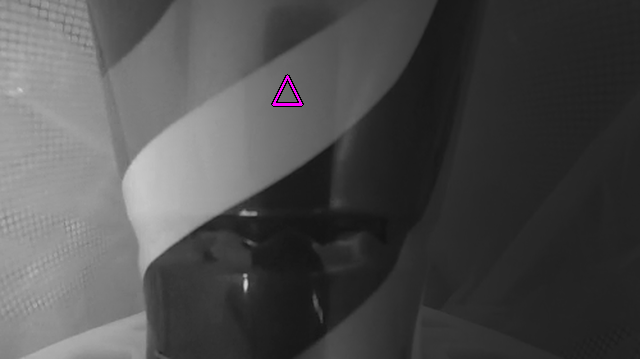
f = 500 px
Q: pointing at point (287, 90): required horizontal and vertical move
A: Left: 0.1 cm, up: 5.2 cm.
